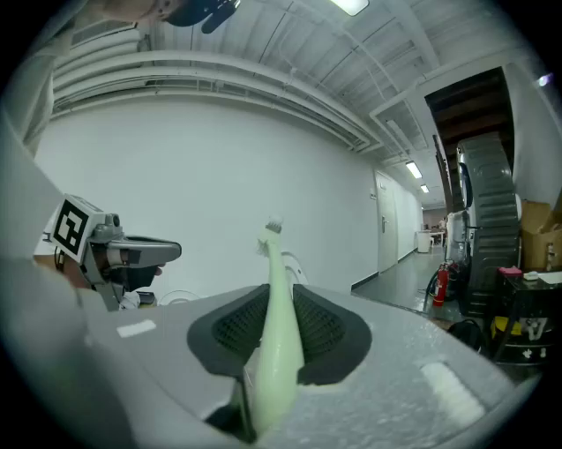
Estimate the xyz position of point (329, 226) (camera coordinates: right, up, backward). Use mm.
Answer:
(572, -22, -1523)

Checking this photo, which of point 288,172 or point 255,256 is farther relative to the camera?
point 288,172

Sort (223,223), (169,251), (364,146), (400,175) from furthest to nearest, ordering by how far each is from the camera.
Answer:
(400,175)
(364,146)
(223,223)
(169,251)

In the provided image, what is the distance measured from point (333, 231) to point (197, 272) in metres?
1.45

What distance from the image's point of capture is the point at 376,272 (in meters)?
2.05

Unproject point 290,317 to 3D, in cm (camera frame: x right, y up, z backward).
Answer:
(0.7, -7.1, -9.1)

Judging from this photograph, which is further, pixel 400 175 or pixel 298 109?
pixel 400 175

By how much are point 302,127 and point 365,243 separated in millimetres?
1922

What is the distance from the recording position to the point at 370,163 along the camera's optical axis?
7.207 feet

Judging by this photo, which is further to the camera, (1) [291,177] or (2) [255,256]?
(1) [291,177]

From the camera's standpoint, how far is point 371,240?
2.00 meters

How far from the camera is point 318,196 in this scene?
1.48 metres

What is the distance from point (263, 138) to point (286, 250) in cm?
113.5

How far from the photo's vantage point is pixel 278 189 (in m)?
1.24

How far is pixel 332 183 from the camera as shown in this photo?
1596 millimetres

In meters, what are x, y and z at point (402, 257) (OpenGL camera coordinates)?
(3.262, -0.892, -2.807)

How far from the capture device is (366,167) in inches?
82.00

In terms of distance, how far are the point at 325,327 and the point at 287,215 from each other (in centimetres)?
120.8

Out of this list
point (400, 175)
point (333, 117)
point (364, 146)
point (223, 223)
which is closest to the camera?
point (223, 223)

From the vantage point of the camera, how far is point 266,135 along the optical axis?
4.006 ft

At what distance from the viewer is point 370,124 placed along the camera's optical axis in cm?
143.1

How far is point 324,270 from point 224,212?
3.979 ft

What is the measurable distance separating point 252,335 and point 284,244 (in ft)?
3.80
